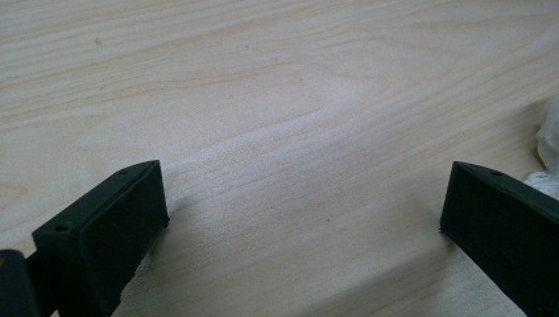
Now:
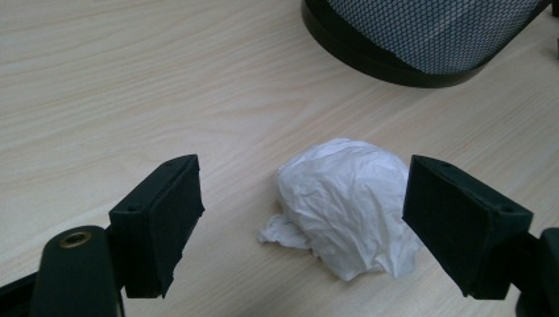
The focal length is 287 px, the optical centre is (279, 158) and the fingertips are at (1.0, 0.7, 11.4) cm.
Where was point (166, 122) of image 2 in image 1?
[351, 29]
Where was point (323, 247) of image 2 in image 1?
out of view
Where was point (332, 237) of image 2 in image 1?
out of view
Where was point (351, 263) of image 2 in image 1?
out of view
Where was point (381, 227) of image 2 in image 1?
out of view
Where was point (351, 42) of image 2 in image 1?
out of view
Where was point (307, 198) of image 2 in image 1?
out of view
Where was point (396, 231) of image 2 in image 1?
out of view
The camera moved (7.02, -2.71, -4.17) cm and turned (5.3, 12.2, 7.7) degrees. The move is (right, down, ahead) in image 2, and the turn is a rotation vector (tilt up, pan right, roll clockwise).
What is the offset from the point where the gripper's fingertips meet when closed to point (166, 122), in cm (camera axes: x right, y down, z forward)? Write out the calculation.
Match in image 1: (351, 29)
Lens distortion: small
Without the rotation = (351, 29) rotated by (-5.3, -12.2, -7.7) degrees = (272, 58)
Shift in x = 272 - 166 = 106 px
Pixels from centre = 272 - 279 = -7 px
Depth = (focal length * move right - pixels from centre * move ahead) / shift = (287 * 7.02 - (-7) * (-4.17)) / 106 = (2014.74 - 29.19) / 106 = 1985.55 / 106 = 18.7 cm
Right of the camera = (x - centre x) * depth / focal length = (166 - 279) * 18.7 / 287 = -7.4 cm
Down from the camera = (y - centre y) * depth / focal length = (122 - 158) * 18.7 / 287 = -2.3 cm
From the fingertips = (right, down, depth) - fingertips = (-7.4, -2.3, 18.7) - (1.0, 0.7, 11.4) = (-8.4, -3.0, 7.3) cm
If I closed now, would that point be between the fingertips? no
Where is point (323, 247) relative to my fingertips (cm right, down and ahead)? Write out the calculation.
Match in image 1: out of view, so can't triangulate
Depth: about 13.9 cm
Right of the camera = (x - centre x) * depth / focal length = (323 - 279) * 13.9 / 287 = 2.1 cm
Down from the camera = (y - centre y) * depth / focal length = (247 - 158) * 13.9 / 287 = 4.3 cm
From the fingertips = (right, down, depth) - fingertips = (2.1, 4.3, 13.9) - (1.0, 0.7, 11.4) = (1.1, 3.6, 2.5) cm
If I closed now, would that point be between the fingertips? no
